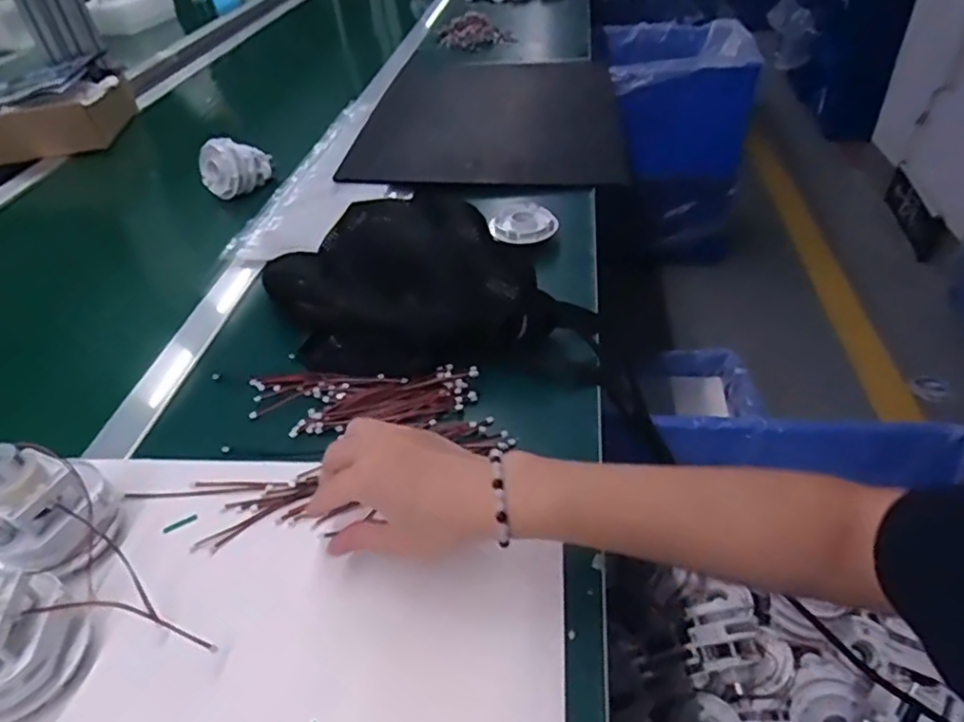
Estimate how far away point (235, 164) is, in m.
0.763
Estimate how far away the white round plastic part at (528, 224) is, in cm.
63.9
